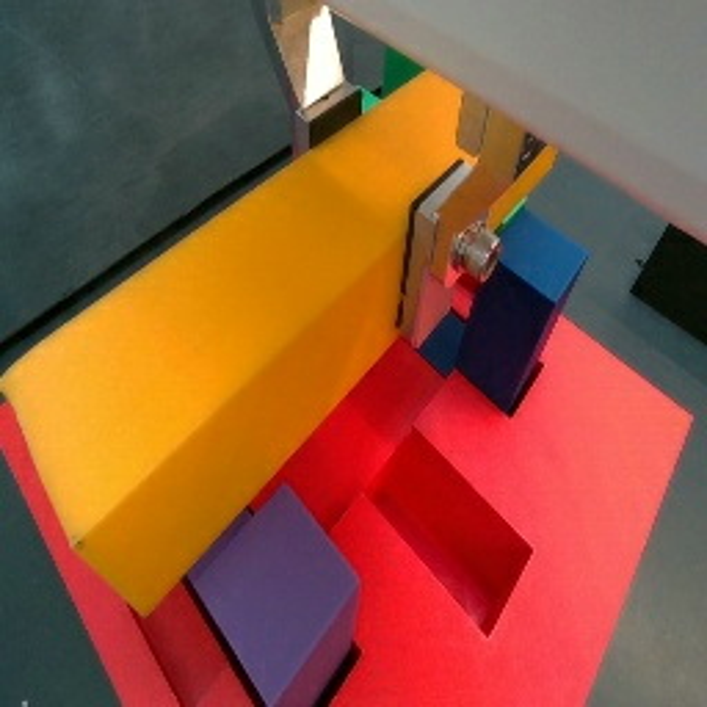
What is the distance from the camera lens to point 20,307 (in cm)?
27.3

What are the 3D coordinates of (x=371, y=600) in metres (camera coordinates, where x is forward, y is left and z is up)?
(0.159, -0.010, -0.068)

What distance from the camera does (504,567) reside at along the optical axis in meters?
0.190

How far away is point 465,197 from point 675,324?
0.941ft

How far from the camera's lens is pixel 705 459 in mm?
253

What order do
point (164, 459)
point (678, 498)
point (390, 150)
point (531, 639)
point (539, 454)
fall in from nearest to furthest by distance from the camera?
1. point (164, 459)
2. point (390, 150)
3. point (531, 639)
4. point (539, 454)
5. point (678, 498)

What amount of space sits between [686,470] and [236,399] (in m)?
0.277

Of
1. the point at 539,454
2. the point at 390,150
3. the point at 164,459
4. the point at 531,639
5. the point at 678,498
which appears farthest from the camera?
the point at 678,498

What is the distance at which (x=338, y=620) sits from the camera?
108 mm

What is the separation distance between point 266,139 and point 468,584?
0.988 ft

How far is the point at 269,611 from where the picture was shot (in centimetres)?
10.5

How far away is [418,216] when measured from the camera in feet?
0.356

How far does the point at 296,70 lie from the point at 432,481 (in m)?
0.143

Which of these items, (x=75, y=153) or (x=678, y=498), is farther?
(x=75, y=153)

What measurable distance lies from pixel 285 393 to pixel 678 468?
25.9cm

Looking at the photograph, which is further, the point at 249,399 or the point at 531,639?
the point at 531,639

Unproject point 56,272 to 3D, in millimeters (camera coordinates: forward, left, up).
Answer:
(284, 192, 42)

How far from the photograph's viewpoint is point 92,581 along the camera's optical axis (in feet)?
0.515

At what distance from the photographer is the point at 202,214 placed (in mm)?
344

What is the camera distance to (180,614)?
0.164 meters

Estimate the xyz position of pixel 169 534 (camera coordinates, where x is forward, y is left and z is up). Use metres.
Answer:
(0.092, 0.038, -0.029)

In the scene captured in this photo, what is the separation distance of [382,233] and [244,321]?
0.040m

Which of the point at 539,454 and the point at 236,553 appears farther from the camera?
the point at 539,454
